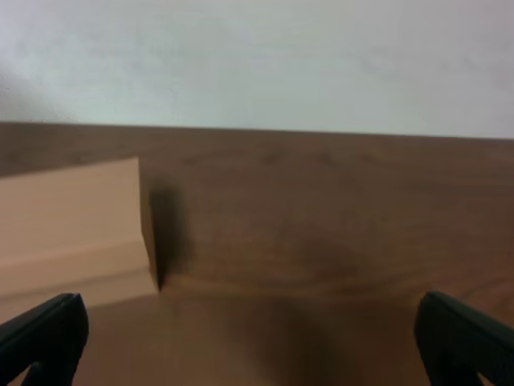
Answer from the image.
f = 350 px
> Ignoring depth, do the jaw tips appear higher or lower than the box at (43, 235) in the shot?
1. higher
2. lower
2
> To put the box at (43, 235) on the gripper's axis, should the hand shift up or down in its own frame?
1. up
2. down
2
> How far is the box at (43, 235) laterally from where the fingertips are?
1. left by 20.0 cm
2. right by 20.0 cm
1
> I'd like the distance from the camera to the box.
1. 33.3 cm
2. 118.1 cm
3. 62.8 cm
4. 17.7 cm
1
